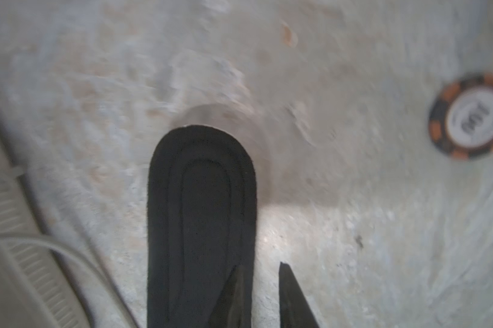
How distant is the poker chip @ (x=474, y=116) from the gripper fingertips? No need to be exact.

About 13 centimetres.

